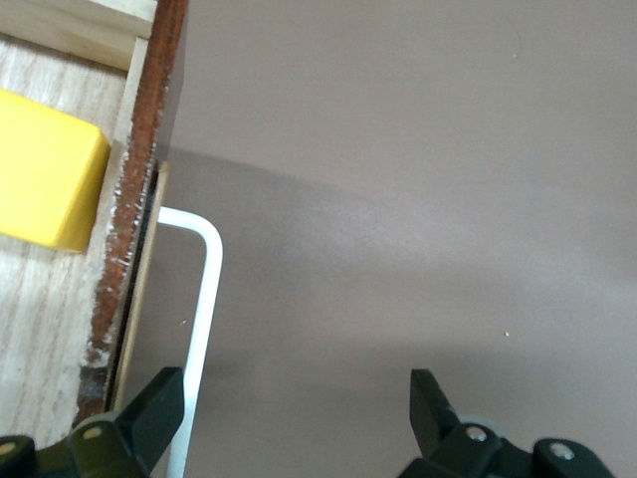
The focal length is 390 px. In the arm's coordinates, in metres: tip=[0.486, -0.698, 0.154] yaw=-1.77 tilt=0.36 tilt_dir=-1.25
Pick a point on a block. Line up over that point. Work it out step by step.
Block: at (54, 153)
Spot straight below the gripper: (249, 336)
Offset right in the image ≈ -0.091 m
Offset up in the image ≈ 0.094 m
Image right, in the arm's axes = (cos(yaw), sin(yaw)) = (cos(-1.77), sin(-1.77)) = (-0.198, -0.980)
Image up, in the arm's axes = (-sin(yaw), cos(yaw)) = (0.980, -0.198)
Move = offset right × image right + offset up × image up = -0.091 × (-0.198, -0.980) + 0.094 × (0.980, -0.198) = (0.110, 0.071) m
Goal = tip + move = (0.486, -0.698) + (0.110, 0.071) = (0.596, -0.627) m
Length of the move = √(0.110² + 0.071²) = 0.131 m
Lined up before moving (within 0.02 m)? 0.131 ≥ 0.02, so no
